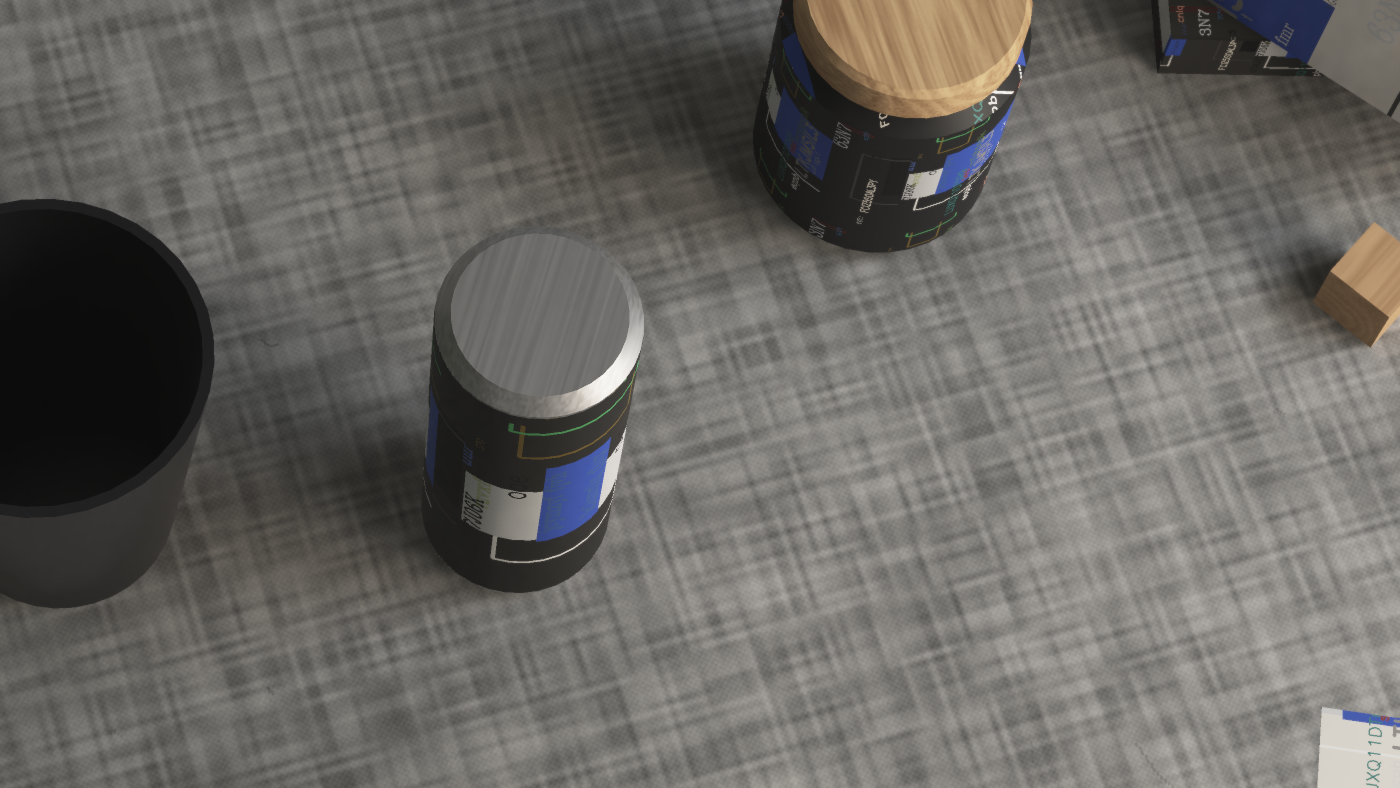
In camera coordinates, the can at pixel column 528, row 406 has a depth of 0.955 meters.
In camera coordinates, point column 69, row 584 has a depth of 1.035 meters.
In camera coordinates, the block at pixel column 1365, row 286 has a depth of 1.114 meters.
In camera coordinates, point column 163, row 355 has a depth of 1.031 meters.
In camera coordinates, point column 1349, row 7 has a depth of 1.105 meters.
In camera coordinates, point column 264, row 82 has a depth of 1.132 meters.
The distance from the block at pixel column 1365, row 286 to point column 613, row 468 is 0.240 meters.
